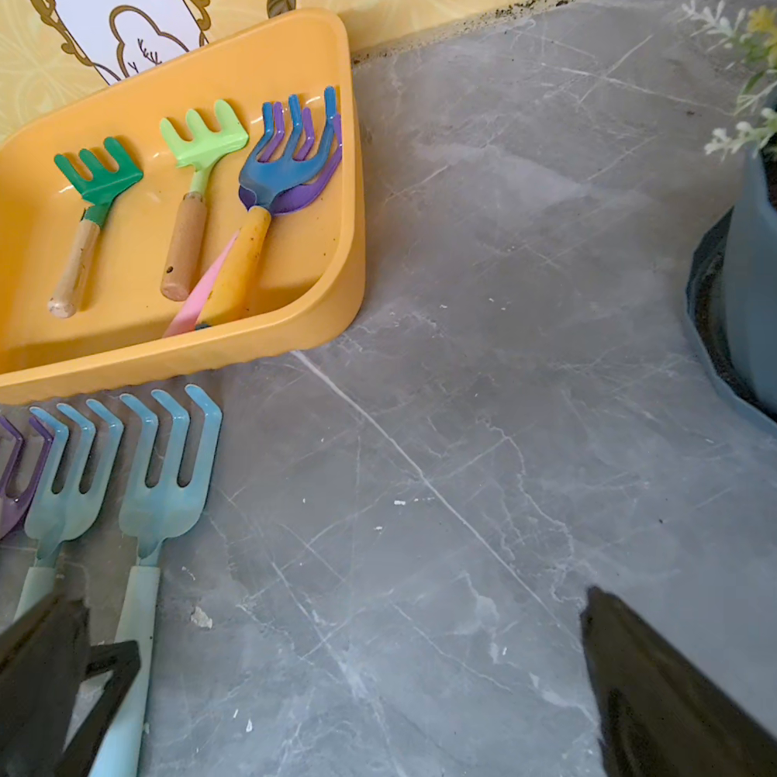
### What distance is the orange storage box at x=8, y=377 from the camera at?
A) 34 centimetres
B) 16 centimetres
A

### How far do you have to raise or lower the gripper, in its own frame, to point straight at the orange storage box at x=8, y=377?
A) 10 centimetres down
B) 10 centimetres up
A

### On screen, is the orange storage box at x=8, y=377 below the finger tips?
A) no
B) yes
A

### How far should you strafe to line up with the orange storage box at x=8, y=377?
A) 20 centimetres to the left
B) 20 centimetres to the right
A

